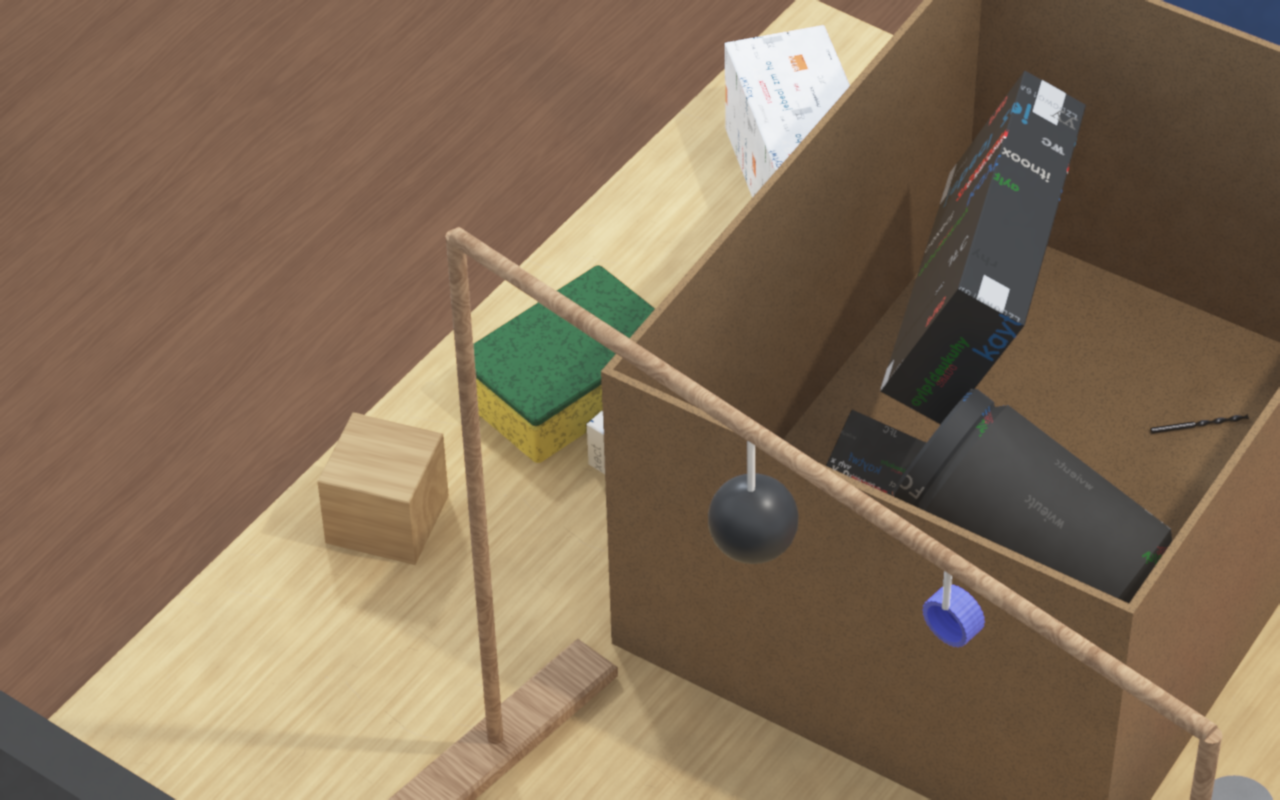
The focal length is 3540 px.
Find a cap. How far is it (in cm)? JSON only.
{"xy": [954, 618], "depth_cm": 152.0}
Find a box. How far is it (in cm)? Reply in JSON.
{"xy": [985, 249], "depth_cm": 182.6}
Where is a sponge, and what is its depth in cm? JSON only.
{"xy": [552, 365], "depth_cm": 203.9}
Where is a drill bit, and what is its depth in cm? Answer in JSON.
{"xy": [1194, 424], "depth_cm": 204.3}
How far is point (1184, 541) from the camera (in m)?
1.707
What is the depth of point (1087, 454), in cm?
203.3
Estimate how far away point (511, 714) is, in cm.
190.3
